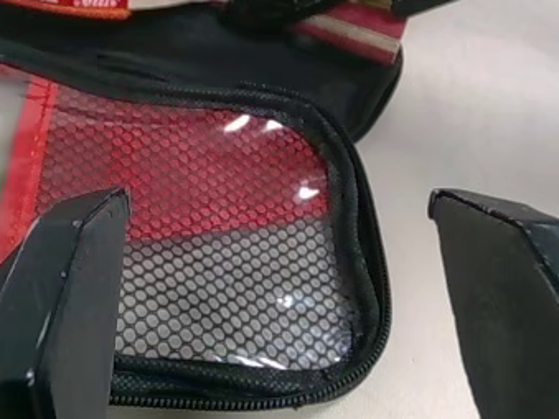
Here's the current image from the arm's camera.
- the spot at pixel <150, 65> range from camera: 0.250 m.
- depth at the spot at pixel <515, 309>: 0.081 m.
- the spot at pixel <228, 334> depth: 0.187 m.
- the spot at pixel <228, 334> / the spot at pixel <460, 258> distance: 0.100 m.
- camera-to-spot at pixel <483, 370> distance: 0.092 m.
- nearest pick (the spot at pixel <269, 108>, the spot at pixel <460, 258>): The spot at pixel <460, 258>.
